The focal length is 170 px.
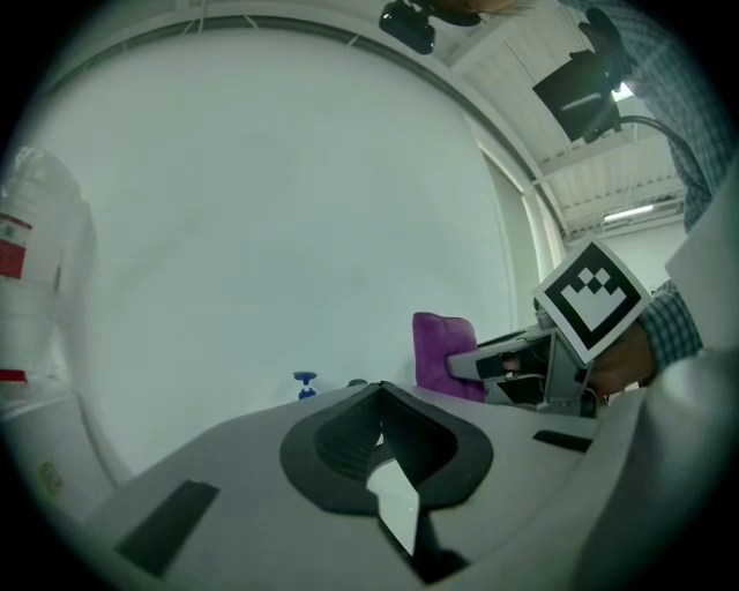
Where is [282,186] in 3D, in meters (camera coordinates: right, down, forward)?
(-0.196, -0.240, 0.322)

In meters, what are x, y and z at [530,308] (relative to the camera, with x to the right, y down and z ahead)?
(1.241, 0.105, 1.084)

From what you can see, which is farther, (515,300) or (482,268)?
(515,300)

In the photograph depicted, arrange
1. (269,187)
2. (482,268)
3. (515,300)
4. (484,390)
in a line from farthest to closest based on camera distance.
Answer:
(515,300) > (482,268) > (269,187) > (484,390)

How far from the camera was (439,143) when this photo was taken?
0.60 m

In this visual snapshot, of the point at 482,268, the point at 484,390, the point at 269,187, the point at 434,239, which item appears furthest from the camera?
the point at 482,268

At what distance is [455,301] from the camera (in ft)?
1.67

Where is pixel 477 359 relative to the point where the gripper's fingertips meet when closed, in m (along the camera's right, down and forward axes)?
(0.097, 0.010, 0.042)

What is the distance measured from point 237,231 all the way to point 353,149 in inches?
15.03

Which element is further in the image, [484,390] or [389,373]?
[389,373]

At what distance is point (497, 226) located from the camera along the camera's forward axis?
70.9 centimetres

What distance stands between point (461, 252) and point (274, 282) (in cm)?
55.9

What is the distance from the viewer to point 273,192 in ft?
1.03

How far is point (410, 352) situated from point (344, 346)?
0.17 meters

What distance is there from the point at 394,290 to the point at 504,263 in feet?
2.11

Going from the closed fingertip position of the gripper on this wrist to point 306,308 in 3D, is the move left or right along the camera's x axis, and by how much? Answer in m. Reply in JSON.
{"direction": "left", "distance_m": 0.134}

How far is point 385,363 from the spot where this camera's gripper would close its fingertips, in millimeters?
293

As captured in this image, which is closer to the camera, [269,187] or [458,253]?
[269,187]

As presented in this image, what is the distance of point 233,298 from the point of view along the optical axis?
0.27m

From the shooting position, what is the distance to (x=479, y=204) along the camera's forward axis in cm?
65.8

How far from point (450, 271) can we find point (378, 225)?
26.9cm

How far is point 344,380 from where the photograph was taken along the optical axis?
0.34 m

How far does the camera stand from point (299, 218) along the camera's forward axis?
334mm

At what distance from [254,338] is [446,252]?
54.6cm

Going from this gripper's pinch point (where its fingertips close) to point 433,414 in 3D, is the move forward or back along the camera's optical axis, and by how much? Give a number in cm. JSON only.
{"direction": "back", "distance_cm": 4.7}

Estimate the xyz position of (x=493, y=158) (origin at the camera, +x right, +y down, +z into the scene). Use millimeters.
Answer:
(1067, -1200, 1105)

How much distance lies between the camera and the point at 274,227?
31.0cm
